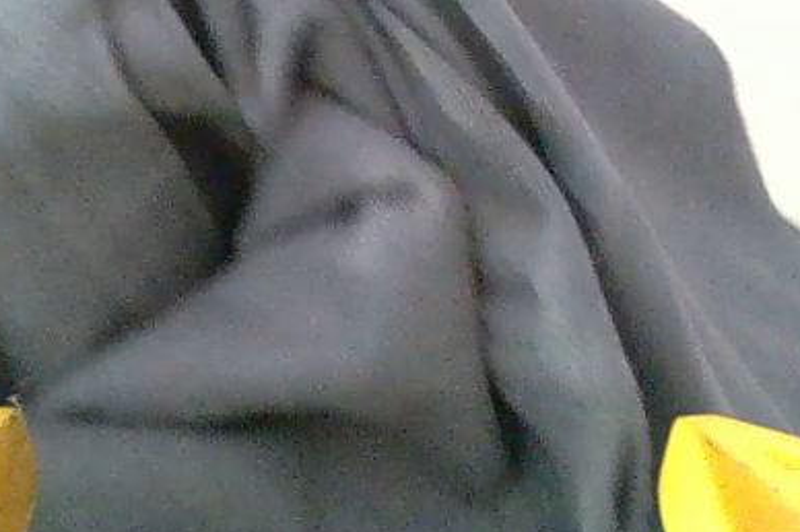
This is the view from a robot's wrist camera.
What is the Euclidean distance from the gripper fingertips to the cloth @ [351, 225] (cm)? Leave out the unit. 2.9
